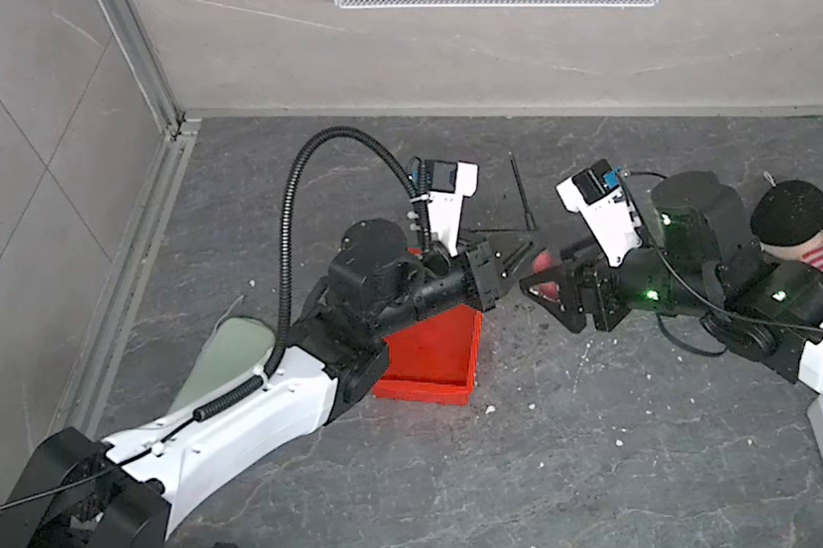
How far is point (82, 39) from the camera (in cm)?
102.3
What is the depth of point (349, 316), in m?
0.637
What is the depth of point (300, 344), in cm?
61.7
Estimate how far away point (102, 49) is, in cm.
108.0
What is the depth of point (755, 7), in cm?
111.3
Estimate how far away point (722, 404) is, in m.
0.916
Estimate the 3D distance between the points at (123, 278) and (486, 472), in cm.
61.9
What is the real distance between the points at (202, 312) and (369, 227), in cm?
48.5
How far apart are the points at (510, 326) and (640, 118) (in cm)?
45.0
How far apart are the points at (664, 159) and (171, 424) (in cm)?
86.6
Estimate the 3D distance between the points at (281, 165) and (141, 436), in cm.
72.4
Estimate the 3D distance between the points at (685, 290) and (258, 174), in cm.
75.8
